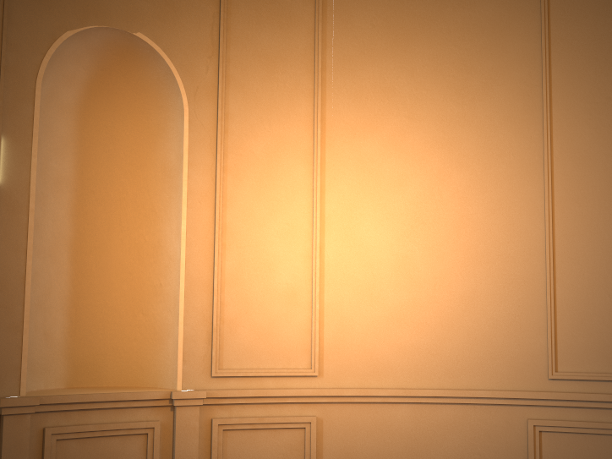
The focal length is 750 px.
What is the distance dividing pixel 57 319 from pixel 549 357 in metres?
3.18

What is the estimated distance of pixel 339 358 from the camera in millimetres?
4979

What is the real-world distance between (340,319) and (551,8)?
2559mm

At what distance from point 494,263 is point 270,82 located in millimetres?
1953

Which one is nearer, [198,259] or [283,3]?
[198,259]

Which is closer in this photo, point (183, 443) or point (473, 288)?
point (183, 443)

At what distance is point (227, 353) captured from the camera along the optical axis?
4830 millimetres

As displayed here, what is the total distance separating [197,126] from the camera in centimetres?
495

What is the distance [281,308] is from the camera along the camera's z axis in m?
4.97

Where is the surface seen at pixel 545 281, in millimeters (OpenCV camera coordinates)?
(1583, 341, 4908)

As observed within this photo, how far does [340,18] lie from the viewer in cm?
530

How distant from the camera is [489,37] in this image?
522 cm

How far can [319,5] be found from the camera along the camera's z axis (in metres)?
5.27

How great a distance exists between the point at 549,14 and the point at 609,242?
1609mm

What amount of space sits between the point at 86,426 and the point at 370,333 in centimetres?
189

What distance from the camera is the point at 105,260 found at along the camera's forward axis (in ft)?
16.4

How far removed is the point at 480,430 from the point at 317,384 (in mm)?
1120

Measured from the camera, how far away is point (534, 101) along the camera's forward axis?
509 cm

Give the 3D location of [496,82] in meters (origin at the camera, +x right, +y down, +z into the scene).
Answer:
(1.31, -1.01, 5.17)

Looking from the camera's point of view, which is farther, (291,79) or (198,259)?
(291,79)

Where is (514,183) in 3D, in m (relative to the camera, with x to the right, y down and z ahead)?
(1.41, -0.31, 5.05)
